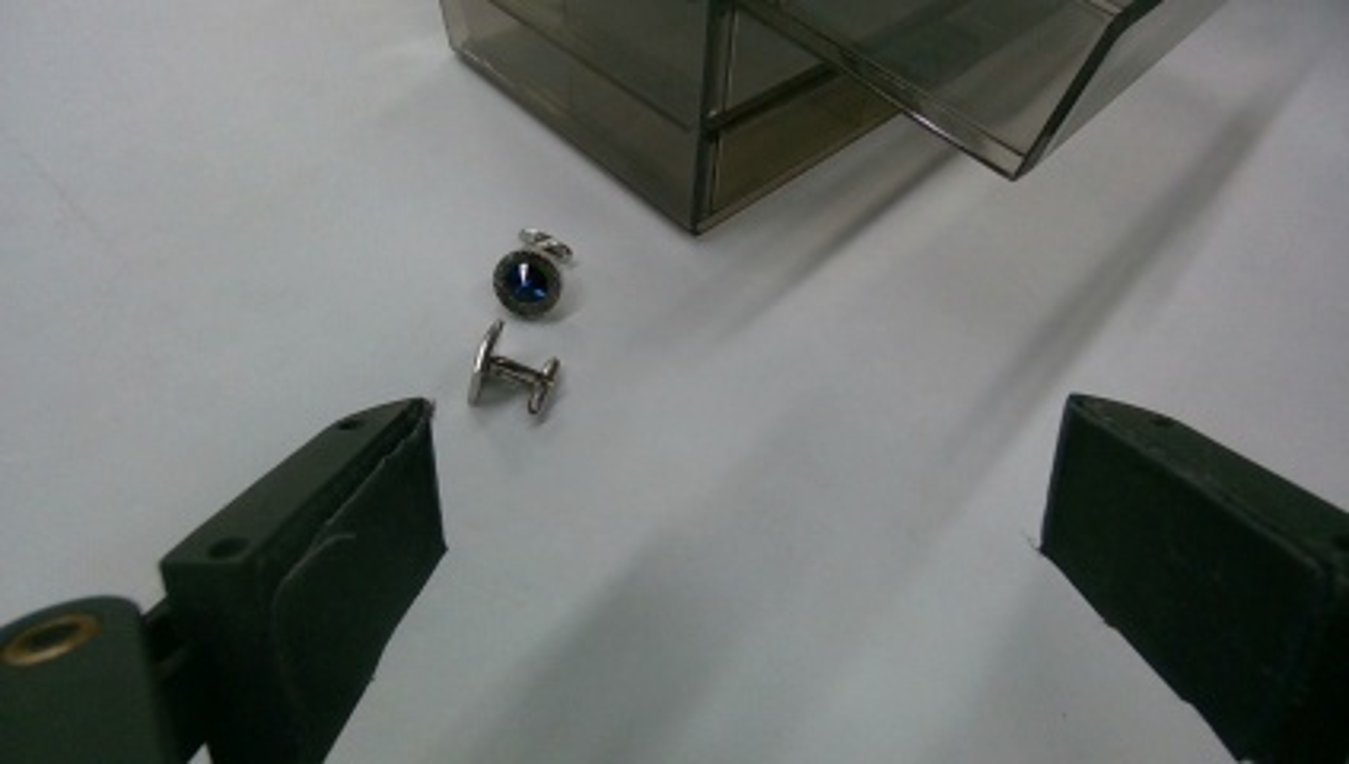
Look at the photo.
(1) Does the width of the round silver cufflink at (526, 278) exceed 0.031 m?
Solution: no
